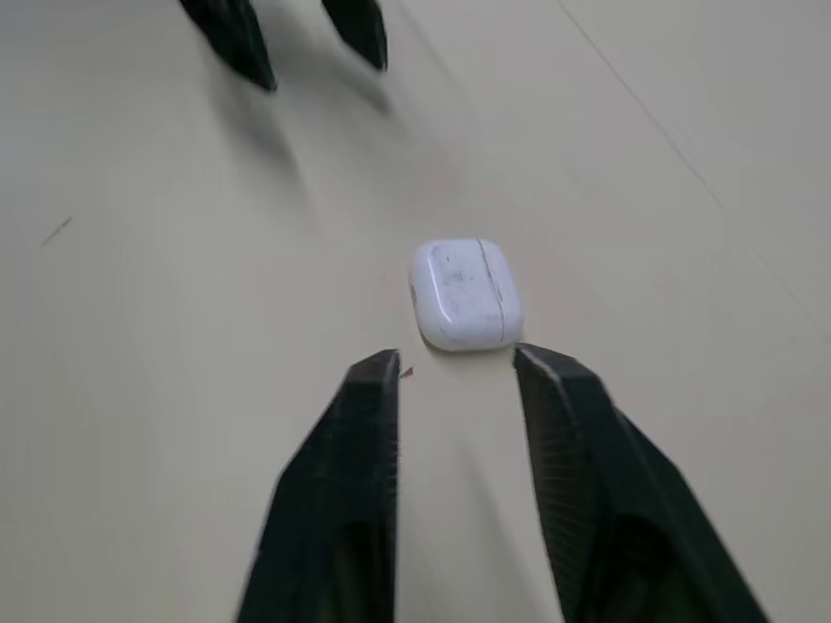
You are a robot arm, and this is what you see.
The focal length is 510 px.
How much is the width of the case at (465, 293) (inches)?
Approximately 1.6 inches.

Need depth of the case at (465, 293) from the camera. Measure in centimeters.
I'd estimate 19.7 centimeters.

